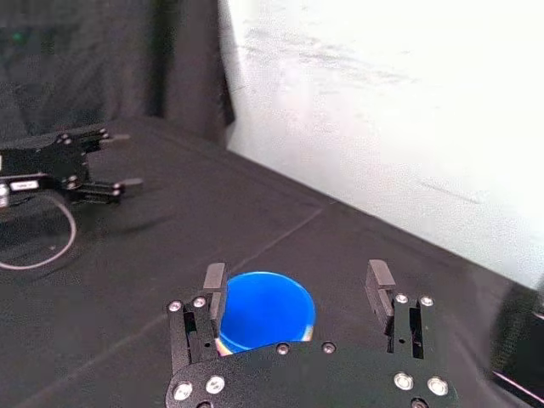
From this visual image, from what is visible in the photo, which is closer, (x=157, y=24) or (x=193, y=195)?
(x=193, y=195)

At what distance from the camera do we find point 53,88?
68.6 centimetres

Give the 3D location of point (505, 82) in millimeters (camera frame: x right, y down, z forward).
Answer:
(373, -207, 538)

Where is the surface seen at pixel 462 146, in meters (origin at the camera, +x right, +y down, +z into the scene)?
(0.349, -0.117, 0.619)

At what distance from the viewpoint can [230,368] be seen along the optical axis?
0.391 feet

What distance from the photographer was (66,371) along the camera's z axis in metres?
0.28

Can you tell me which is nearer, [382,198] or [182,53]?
[382,198]

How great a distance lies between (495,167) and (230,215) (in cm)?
47.8

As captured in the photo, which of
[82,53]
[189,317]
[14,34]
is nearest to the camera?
[189,317]

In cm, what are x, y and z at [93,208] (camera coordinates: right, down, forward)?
(-26.1, -0.1, 47.8)

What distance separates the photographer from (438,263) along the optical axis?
1.349 feet

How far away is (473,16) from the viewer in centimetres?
53.6

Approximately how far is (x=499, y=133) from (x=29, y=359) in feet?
2.32

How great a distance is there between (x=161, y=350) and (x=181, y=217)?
8.41 inches

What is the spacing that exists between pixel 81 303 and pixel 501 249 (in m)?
0.70

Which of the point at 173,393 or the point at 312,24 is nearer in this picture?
the point at 173,393

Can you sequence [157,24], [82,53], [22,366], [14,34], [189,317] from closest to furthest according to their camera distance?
[189,317]
[22,366]
[14,34]
[82,53]
[157,24]

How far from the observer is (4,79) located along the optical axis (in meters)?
0.62

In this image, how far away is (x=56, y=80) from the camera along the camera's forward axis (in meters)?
0.69

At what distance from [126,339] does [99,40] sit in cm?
68.2

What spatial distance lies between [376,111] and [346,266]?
0.44m

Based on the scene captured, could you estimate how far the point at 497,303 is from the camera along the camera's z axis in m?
0.36

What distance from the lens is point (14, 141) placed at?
2.185 feet
